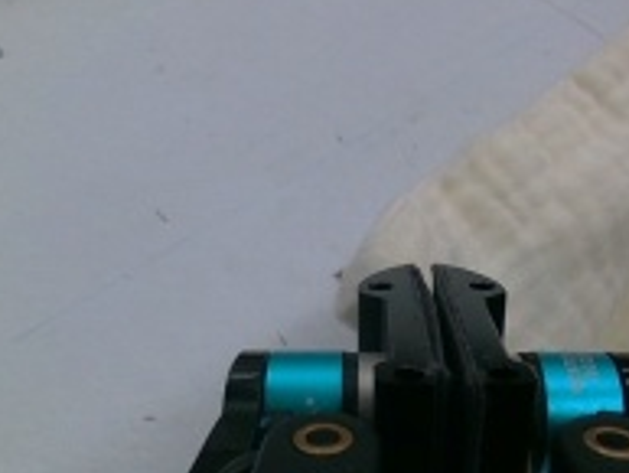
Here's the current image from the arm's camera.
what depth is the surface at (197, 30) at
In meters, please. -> 0.281 m
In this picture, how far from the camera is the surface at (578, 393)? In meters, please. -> 0.080 m
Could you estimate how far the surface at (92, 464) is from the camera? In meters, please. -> 0.164 m
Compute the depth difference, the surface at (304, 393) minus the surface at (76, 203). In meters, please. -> -0.133 m
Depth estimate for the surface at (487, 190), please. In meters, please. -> 0.162 m
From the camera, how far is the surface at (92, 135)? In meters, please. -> 0.239 m
